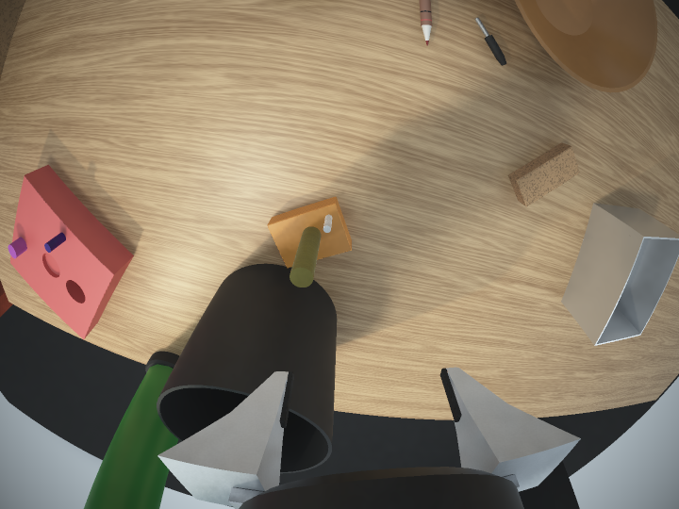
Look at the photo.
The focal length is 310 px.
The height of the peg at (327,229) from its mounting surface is 2.3 cm.
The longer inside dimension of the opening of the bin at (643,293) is 12.5 cm.
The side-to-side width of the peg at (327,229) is 0.6 cm.
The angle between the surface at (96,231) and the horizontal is 90°.
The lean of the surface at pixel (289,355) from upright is 0°.
